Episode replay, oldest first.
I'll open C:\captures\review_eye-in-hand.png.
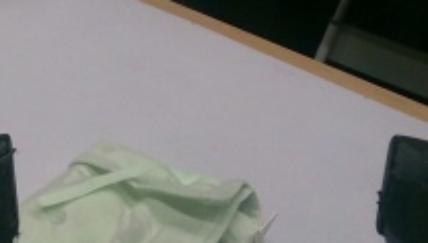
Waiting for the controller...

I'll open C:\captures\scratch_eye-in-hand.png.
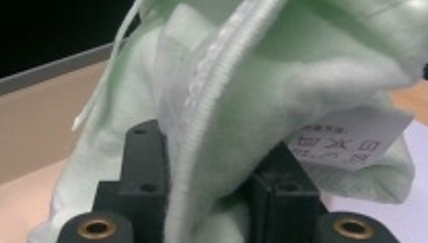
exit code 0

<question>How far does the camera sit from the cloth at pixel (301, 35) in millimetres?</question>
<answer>83 millimetres.</answer>
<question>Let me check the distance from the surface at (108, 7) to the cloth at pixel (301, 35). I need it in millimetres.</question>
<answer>911 millimetres.</answer>
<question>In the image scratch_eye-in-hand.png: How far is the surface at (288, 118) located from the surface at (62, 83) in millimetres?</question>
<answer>306 millimetres.</answer>
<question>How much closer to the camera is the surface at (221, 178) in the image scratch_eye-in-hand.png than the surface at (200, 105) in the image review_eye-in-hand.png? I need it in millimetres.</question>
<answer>273 millimetres.</answer>
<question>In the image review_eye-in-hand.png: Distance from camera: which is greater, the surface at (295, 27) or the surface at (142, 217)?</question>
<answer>The surface at (295, 27).</answer>
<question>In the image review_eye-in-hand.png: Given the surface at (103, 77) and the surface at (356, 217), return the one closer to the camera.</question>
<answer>The surface at (356, 217).</answer>
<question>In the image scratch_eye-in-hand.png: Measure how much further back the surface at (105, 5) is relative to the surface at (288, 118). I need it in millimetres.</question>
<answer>846 millimetres.</answer>
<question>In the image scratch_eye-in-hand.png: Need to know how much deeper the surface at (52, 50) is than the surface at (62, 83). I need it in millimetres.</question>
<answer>556 millimetres.</answer>
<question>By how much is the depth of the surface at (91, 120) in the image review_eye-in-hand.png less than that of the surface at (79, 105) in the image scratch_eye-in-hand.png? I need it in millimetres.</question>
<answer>72 millimetres.</answer>
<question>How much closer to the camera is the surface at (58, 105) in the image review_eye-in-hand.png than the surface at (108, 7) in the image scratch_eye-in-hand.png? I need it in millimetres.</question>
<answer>631 millimetres.</answer>
